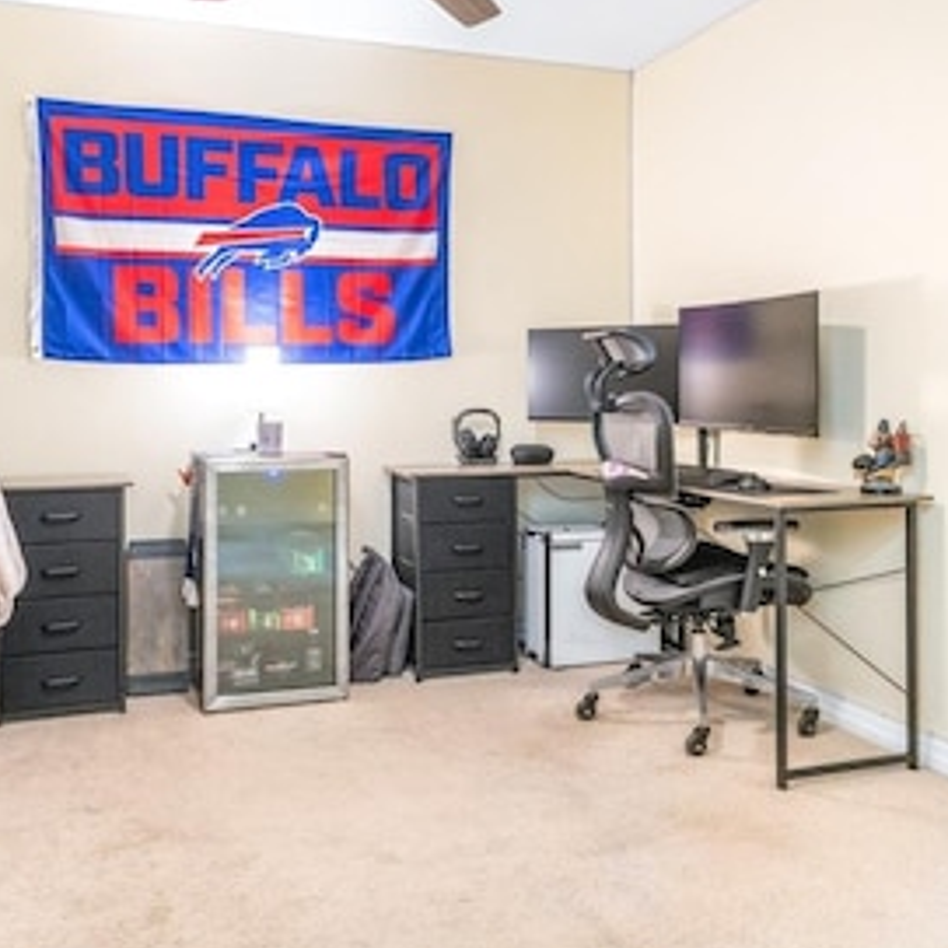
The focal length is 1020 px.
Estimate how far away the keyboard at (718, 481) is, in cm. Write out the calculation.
Opposite edges: (677, 478), (771, 484)
True size ~ 33.2 cm
Size in the image = sqrt((771 - 677)**2 + (484 - 478)**2) = 94 px
Distance from the camera = focal length * true size / size in the image = 1020 * 33.2 / 94 = 360.3 cm
